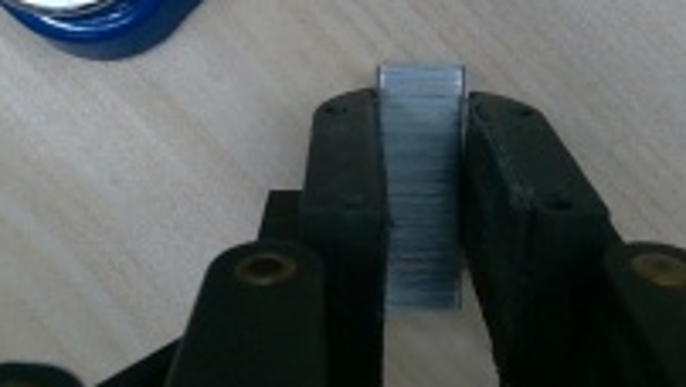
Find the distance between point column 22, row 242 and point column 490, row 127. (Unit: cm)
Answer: ~7.8 centimeters
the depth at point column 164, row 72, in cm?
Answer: ~11.5 centimeters
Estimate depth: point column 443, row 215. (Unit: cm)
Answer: ~9.7 centimeters
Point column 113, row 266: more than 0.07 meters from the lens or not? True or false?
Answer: True
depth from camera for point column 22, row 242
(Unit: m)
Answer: ~0.120 meters
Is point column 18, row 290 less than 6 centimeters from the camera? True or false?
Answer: False
